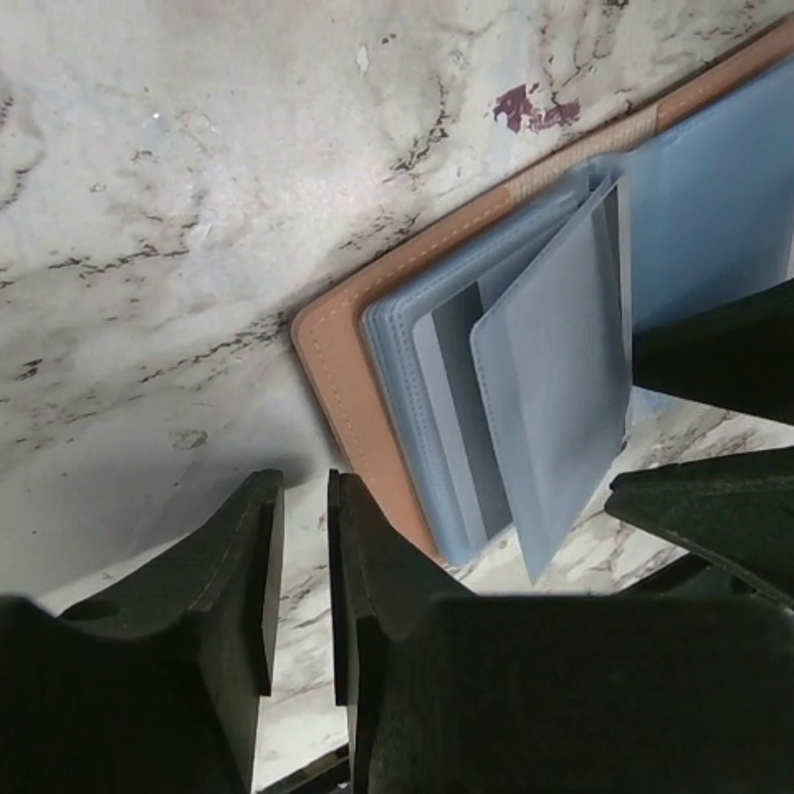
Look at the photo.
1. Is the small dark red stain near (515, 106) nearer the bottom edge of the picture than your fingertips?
No.
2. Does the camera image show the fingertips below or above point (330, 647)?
Above.
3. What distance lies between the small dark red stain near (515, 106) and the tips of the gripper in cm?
About 9 cm.
